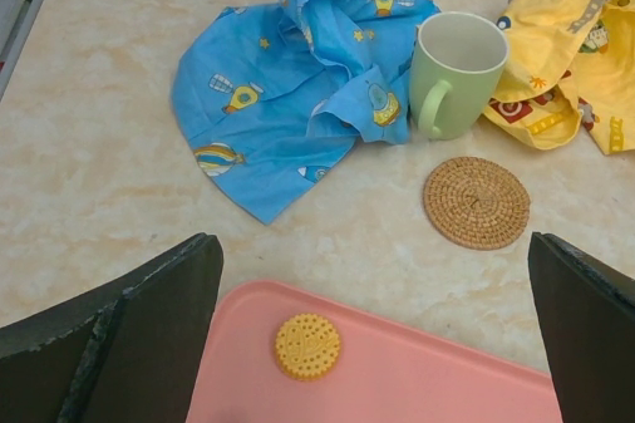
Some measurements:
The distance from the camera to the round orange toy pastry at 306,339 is 39 centimetres.
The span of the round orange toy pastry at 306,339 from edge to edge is 5 centimetres.
